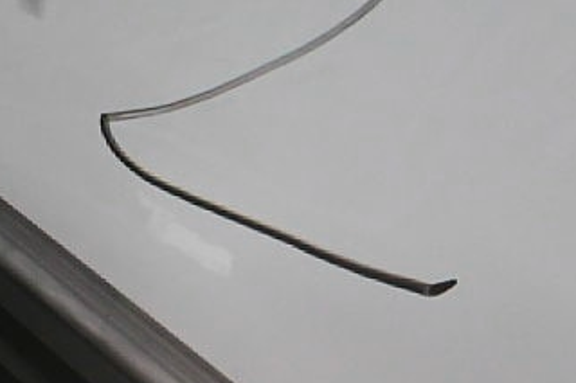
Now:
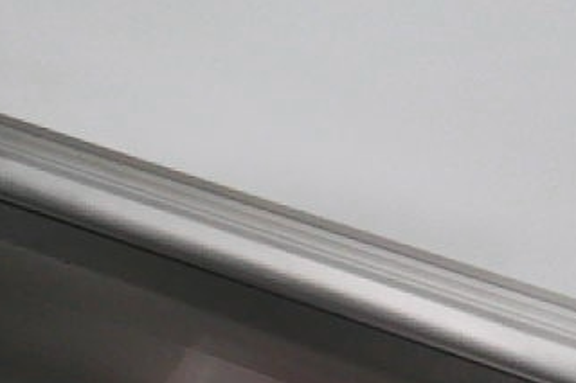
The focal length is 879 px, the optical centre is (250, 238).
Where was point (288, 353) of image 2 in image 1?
out of view
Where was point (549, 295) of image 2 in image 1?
out of view
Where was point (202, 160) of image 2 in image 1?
out of view
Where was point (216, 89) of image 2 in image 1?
out of view
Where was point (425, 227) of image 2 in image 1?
out of view
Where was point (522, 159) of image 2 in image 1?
out of view
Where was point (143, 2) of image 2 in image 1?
out of view
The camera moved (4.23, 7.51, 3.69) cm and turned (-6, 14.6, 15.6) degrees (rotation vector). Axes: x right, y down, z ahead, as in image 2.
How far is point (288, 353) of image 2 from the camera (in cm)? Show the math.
Same point in image 1: out of view, so can't triangulate
Estimated depth ≈ 26.5 cm
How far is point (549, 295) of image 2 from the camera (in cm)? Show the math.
Same point in image 1: out of view, so can't triangulate
Estimated depth ≈ 20.7 cm
